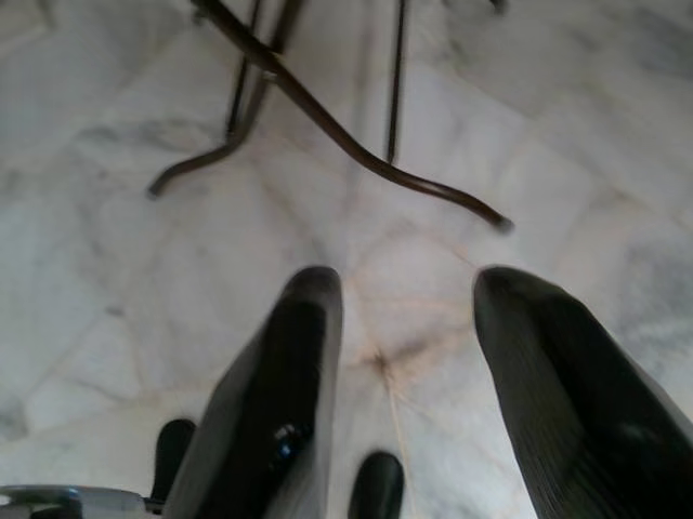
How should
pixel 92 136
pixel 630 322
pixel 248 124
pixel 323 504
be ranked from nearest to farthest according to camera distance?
1. pixel 323 504
2. pixel 248 124
3. pixel 630 322
4. pixel 92 136

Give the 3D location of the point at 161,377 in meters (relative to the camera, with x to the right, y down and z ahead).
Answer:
(-0.304, 0.201, 0.715)

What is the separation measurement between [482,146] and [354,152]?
13.30 inches

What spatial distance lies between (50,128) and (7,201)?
17.4 cm

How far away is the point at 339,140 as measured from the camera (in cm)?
57.9

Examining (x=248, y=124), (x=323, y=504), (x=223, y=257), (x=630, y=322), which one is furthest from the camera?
(x=223, y=257)

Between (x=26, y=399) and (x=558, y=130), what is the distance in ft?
3.500

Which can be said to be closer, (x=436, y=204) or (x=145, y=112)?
(x=436, y=204)

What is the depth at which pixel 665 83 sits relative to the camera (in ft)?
2.780

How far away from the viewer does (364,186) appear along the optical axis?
80.0 cm

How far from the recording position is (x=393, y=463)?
2.077 ft

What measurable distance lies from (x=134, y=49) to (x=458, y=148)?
0.724m

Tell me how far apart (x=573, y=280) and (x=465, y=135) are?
0.328 m

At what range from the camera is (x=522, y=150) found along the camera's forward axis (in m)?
0.818

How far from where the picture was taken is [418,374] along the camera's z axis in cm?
67.3

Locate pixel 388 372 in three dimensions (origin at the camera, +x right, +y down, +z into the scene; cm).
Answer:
(6.4, 18.2, 67.9)

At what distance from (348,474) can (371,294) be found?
27.3cm

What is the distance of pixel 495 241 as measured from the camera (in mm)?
741

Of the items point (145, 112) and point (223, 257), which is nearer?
point (223, 257)

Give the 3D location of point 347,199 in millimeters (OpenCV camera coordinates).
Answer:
(0, -102, 796)

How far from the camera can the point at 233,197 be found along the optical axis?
83.7 cm

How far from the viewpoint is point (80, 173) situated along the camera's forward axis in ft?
2.879

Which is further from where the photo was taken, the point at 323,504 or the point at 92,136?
the point at 92,136
